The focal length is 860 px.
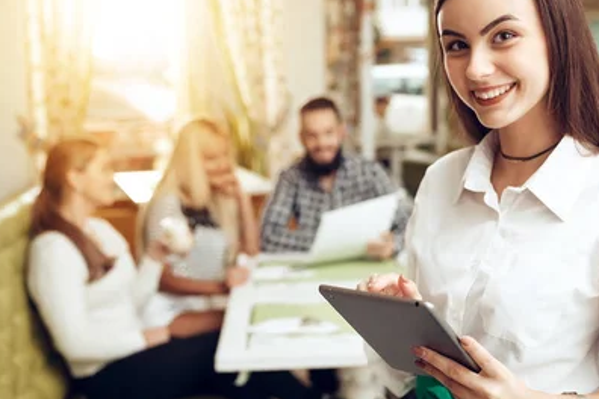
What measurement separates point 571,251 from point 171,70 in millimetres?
3980

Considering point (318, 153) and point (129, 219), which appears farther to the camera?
point (129, 219)

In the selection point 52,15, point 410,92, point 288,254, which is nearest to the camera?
point 288,254

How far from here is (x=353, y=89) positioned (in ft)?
16.2

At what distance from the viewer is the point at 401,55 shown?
8.00 m

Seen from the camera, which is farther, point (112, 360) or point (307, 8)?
point (307, 8)

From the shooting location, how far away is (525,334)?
1.06m

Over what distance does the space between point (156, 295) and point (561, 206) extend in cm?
226

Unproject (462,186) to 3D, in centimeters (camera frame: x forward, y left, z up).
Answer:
(119, -23, 2)

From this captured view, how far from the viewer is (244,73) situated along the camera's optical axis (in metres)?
4.59

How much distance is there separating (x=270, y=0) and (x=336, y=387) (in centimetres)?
218

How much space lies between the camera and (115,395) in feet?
8.49

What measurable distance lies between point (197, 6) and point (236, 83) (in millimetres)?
474

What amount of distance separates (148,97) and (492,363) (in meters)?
4.05

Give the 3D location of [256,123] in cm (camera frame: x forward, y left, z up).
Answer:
(462, 23, 41)

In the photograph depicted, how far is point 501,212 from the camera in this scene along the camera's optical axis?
1.13 meters

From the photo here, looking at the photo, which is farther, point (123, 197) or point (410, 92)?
point (410, 92)

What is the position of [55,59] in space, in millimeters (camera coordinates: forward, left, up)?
(4217, 1173, 673)

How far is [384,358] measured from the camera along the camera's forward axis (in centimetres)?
116

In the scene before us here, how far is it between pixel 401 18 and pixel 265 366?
20.8ft

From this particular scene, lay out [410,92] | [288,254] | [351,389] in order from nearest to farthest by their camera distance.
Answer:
1. [351,389]
2. [288,254]
3. [410,92]

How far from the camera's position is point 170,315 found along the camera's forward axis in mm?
3042

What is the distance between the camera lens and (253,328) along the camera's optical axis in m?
2.39
